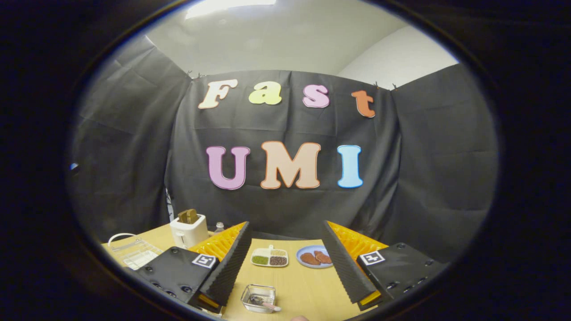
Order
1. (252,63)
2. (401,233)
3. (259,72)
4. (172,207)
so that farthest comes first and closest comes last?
(252,63) → (259,72) → (172,207) → (401,233)

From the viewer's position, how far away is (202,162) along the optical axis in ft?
2.781

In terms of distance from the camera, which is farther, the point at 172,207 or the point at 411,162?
the point at 172,207

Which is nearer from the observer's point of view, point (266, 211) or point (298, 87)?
point (266, 211)

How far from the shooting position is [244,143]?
0.864 metres

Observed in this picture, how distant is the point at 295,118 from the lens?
883mm

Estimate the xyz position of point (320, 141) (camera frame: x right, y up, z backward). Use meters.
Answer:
(0.198, 0.174, -0.865)

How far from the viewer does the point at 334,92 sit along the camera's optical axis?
2.976 feet

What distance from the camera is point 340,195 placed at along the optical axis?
0.809 meters

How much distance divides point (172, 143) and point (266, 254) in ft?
3.405

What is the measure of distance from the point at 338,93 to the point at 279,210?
1.003 m

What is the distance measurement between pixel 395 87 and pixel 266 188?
1.407m

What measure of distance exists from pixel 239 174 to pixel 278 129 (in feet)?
1.293

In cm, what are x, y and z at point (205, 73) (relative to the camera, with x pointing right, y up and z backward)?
(-96.3, 123.8, -113.4)

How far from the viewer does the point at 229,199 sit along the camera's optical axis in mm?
831

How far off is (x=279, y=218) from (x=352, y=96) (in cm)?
109.3

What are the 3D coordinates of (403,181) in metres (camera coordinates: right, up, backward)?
(0.764, -0.112, -0.741)

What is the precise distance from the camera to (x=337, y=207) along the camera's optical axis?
79.6cm

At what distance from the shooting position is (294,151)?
2.817ft

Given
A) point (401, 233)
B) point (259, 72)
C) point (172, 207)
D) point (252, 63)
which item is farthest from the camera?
point (252, 63)

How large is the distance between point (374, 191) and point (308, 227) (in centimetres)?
48.5

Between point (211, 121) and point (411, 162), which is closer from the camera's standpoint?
point (411, 162)

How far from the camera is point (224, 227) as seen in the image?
808 millimetres
